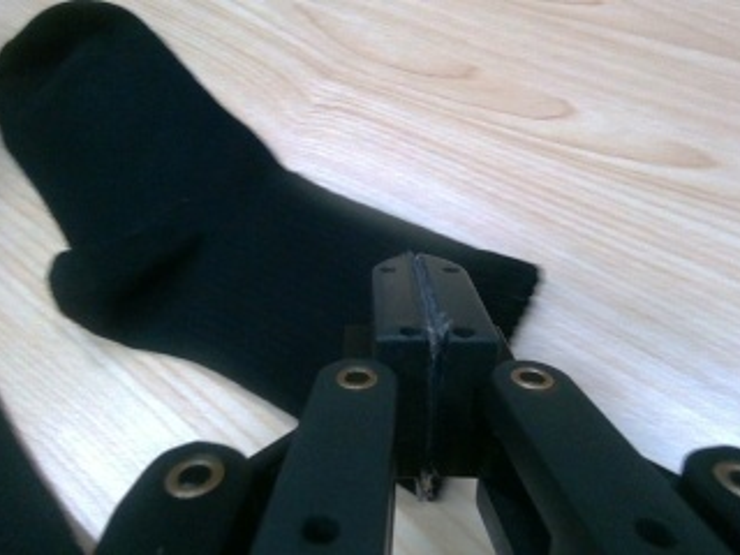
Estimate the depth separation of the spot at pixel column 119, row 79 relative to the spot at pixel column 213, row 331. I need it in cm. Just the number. 6
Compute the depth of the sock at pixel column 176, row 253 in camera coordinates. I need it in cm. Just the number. 17
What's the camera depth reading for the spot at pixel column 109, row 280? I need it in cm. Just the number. 17
